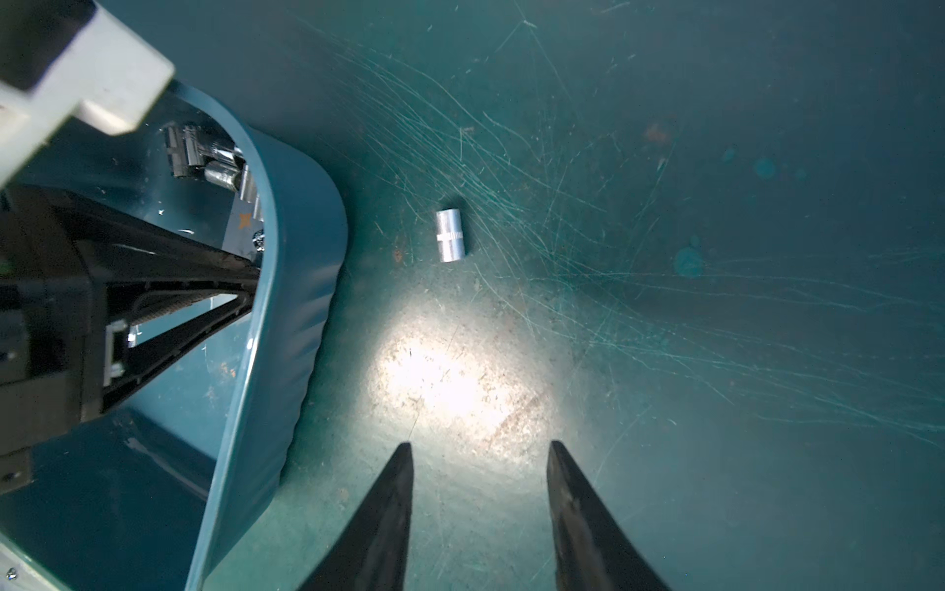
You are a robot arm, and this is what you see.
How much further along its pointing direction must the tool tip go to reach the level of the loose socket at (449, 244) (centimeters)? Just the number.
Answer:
8.7
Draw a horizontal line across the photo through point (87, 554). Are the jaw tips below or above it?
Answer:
above
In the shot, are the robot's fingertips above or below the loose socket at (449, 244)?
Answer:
below
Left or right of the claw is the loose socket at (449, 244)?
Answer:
left
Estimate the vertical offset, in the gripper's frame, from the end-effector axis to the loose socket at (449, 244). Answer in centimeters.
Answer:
3.4 up
